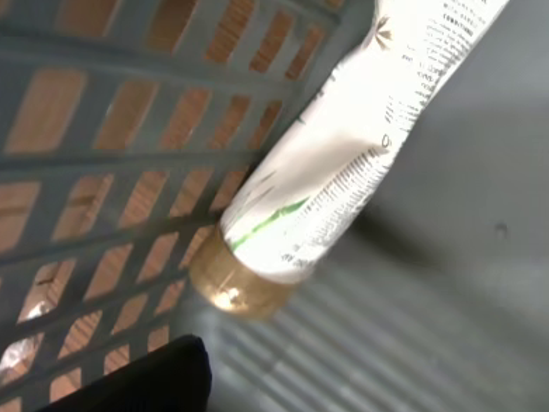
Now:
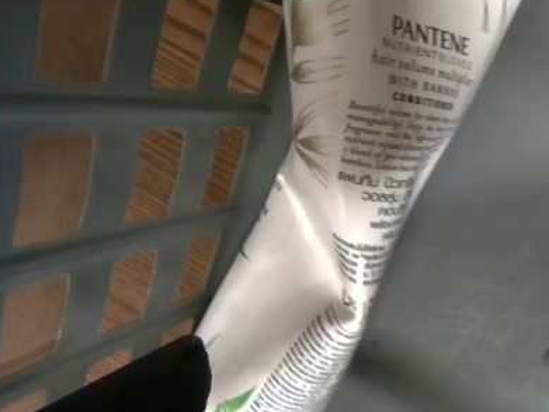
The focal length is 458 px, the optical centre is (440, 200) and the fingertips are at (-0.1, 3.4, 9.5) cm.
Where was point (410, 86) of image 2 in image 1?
[453, 12]
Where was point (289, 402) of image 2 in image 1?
[332, 210]
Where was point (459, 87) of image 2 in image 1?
[478, 23]
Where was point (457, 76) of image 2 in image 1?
[478, 16]
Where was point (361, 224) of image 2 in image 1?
[409, 90]
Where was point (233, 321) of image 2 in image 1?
[292, 157]
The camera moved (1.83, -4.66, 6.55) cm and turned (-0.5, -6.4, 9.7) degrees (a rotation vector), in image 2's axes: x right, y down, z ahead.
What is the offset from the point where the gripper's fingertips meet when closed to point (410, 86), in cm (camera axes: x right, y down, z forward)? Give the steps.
Match in image 1: (453, 12)
Lens distortion: small
With the camera's turn undone = (453, 12) rotated by (0.5, 6.4, -9.7) degrees = (472, 2)
Parallax in y = 2 - 86 = -84 px
Pixels from centre = 2 - 200 = -198 px
Depth = (focal length × move down - pixels from centre × move ahead) / parallax = (458 × (-4.66) - (-198) × 6.55) / (-84) = (-2134.28 - (-1296.9)) / (-84) = -837.38 / (-84) = 10.0 cm
Right of the camera = (x - centre x) × depth / focal length = (410 - 440) × 10.0 / 458 = -0.7 cm
Down from the camera = (y - centre y) × depth / focal length = (86 - 200) × 10.0 / 458 = -2.5 cm
Offset = (right, down, depth) - fingertips = (-0.7, -2.5, 10.0) - (-0.1, 3.4, 9.5) = (-0.6, -5.9, 0.5) cm
Is that point where the fingertips would close? no
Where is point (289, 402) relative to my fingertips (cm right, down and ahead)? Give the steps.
Match in image 1: (332, 210)
Lens distortion: small
With the camera's turn undone = (332, 210) rotated by (0.5, 6.4, -9.7) degrees = (387, 219)
Parallax in y = 219 - 402 = -183 px
Pixels from centre = 219 - 200 = 19 px
Depth = (focal length × move down - pixels from centre × move ahead) / parallax = (458 × (-4.66) - 19 × 6.55) / (-183) = (-2134.28 - 124.45) / (-183) = -2258.73 / (-183) = 12.3 cm
Right of the camera = (x - centre x) × depth / focal length = (289 - 440) × 12.3 / 458 = -4.1 cm
Down from the camera = (y - centre y) × depth / focal length = (402 - 200) × 12.3 / 458 = 5.4 cm
Offset = (right, down, depth) - fingertips = (-4.1, 5.4, 12.3) - (-0.1, 3.4, 9.5) = (-4.0, 2.0, 2.8) cm
Is that point where the fingertips would close? no
